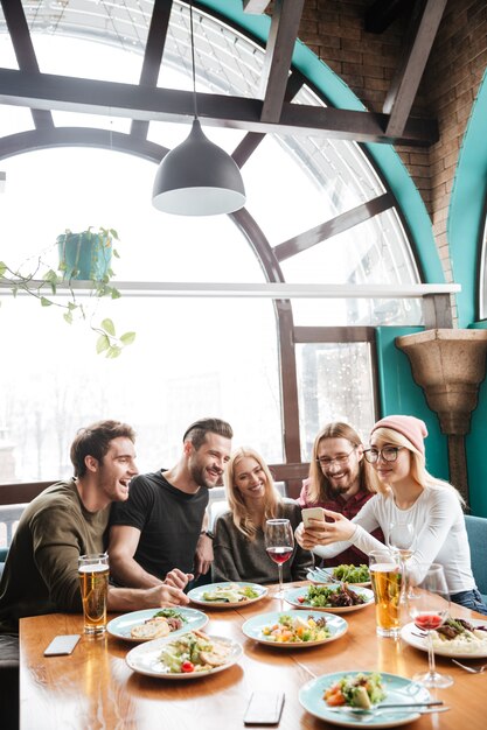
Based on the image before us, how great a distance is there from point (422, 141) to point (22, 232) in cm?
271

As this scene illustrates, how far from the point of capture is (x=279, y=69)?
310 centimetres

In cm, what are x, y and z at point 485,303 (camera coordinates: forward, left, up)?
(430, -163, 41)

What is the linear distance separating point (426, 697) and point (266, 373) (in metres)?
3.01

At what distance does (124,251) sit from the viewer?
12.7ft

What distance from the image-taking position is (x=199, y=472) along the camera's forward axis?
2.56 metres

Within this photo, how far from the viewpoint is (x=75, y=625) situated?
183 cm

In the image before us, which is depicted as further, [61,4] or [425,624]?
[61,4]

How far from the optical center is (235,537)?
258 centimetres

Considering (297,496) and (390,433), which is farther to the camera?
(297,496)

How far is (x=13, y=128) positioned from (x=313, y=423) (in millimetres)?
2554

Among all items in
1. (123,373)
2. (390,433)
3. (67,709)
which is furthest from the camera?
(123,373)

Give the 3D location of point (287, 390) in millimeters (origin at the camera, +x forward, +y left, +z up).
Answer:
(4121, -287, -162)

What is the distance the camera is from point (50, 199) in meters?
3.76

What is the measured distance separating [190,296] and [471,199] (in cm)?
200

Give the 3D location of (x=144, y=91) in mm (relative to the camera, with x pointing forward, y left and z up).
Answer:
(3207, 499, 1376)

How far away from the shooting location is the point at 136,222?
12.8 ft

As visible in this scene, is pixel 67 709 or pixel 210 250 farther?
pixel 210 250

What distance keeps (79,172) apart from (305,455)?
2250mm

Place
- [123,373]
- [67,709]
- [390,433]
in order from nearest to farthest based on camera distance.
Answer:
[67,709] < [390,433] < [123,373]

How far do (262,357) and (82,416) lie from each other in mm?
1193

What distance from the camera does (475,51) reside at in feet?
13.2

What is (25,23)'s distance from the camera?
355 cm
